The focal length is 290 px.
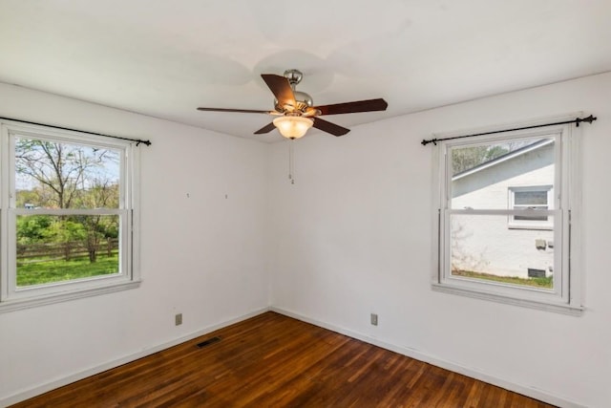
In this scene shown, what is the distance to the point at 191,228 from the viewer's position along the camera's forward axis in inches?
137

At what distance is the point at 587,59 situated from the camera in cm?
196

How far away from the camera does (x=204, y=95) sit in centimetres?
255

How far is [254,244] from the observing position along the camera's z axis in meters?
4.23

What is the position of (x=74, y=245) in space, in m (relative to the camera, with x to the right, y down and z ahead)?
(-2.16, 0.38, 2.74)

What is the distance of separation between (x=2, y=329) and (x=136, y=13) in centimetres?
259

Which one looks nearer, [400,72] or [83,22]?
[83,22]

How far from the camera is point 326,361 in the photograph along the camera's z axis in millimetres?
2949

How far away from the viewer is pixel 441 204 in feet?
9.49

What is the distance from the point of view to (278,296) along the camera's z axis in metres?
4.35

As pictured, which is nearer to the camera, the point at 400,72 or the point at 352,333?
the point at 400,72

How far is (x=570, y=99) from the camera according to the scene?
7.43 feet

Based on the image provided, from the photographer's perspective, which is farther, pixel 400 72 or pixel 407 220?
pixel 407 220

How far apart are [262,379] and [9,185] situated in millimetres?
2652

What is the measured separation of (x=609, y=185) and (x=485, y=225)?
87 cm

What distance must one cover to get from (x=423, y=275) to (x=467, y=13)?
7.49ft

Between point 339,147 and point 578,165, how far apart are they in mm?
2212

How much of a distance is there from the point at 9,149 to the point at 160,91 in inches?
50.3

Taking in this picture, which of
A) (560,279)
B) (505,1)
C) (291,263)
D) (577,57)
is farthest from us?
(291,263)

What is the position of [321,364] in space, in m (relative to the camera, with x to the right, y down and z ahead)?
(0.16, 1.59, 2.90)

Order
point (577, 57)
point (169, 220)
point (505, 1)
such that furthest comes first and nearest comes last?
1. point (169, 220)
2. point (577, 57)
3. point (505, 1)

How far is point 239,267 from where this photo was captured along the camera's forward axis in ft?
13.2

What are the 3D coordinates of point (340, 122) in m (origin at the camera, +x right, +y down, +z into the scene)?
(0.39, -0.92, 3.32)
